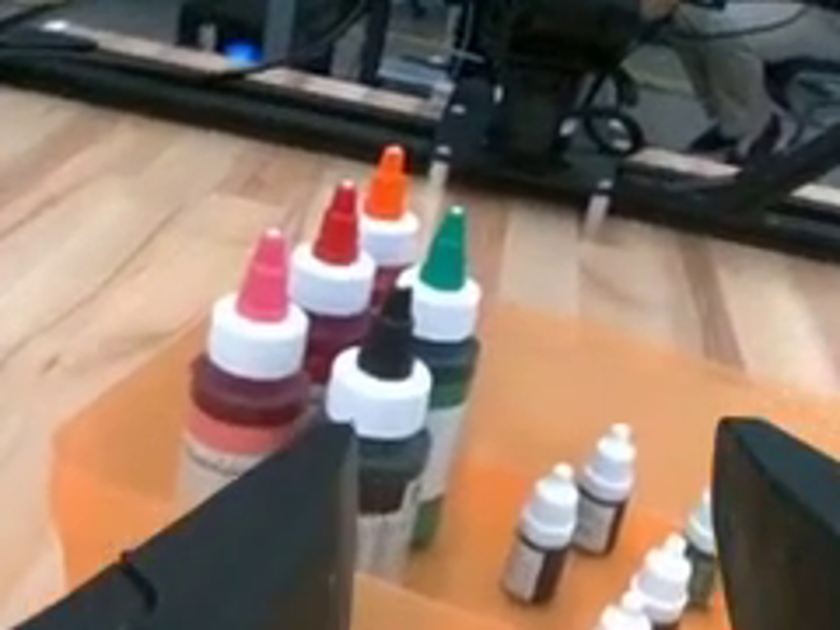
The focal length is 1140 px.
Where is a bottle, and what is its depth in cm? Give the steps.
Location: (250, 386)
Edge pixels: (199, 363), (307, 374)
Apparent size = sqrt((307 - 199)^2 + (374 - 363)^2) = 109 px
Physical size ≈ 3.2 cm
Depth = focal length * physical size / apparent size = 1140 * 3.2 / 109 = 33.5 cm
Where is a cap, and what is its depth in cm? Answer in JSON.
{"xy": [610, 477], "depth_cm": 41.5}
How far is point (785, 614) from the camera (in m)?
0.087
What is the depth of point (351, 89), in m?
0.966
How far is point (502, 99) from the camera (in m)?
0.786
